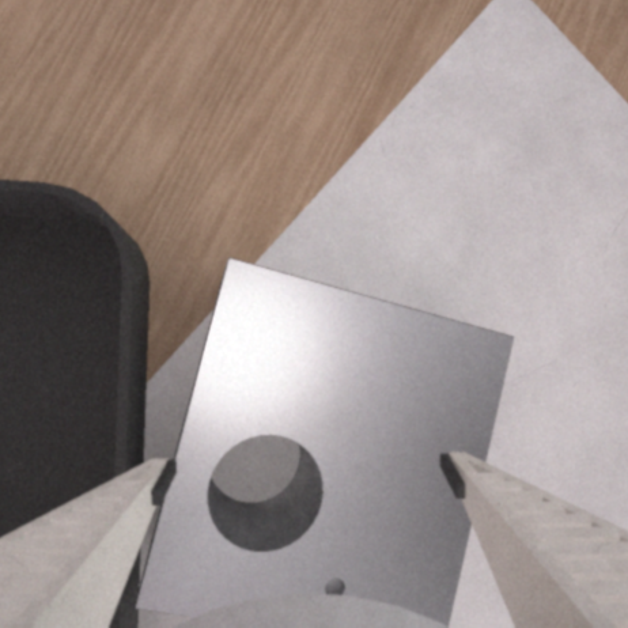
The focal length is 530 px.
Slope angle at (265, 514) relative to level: 90°
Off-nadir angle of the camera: 11°
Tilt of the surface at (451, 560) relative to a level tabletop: 0°
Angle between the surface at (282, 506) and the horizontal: 90°
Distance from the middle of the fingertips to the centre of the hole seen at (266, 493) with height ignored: 28 mm
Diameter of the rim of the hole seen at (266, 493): 46 mm
